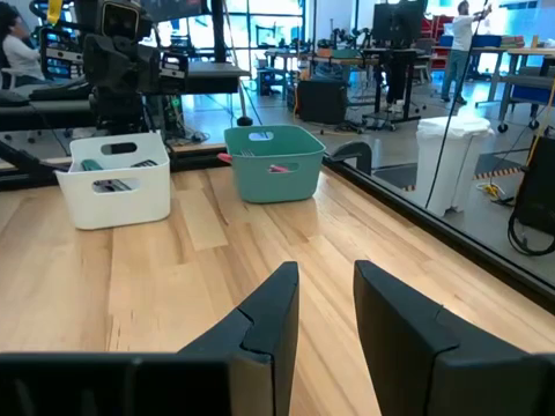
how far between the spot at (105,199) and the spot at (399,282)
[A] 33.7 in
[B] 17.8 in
[B] 17.8 in
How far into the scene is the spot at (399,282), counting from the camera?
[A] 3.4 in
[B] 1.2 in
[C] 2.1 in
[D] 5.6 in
[A] 3.4 in
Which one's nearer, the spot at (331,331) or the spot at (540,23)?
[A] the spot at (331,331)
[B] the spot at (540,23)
[A] the spot at (331,331)
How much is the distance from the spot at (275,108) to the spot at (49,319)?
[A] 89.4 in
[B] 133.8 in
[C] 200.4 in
[C] 200.4 in
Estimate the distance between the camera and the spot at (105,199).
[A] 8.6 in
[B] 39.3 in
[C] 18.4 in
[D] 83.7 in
[C] 18.4 in
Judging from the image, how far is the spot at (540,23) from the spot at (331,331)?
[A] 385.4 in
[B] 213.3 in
[B] 213.3 in
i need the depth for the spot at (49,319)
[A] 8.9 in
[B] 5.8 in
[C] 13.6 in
[C] 13.6 in
